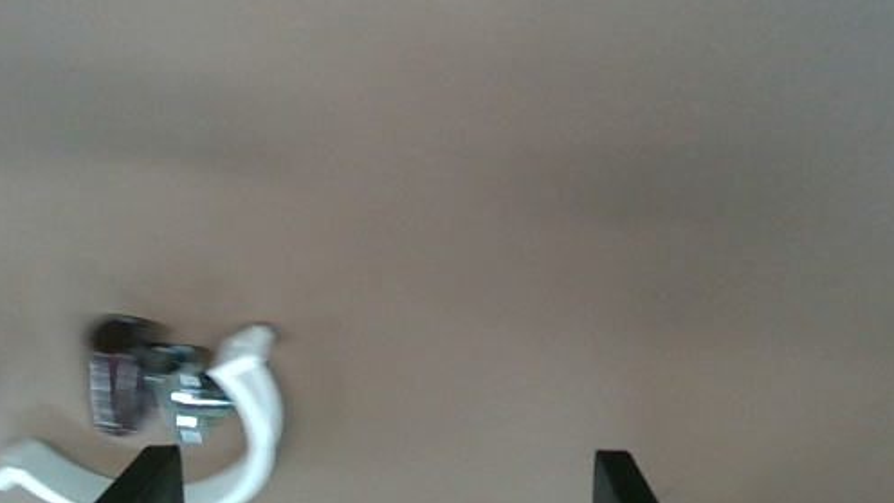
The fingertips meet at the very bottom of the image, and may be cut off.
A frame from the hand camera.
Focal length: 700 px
Operator: Which way is the white curved clip, left or right of the gripper jaws? Tell me briefly.
Robot: That's left.
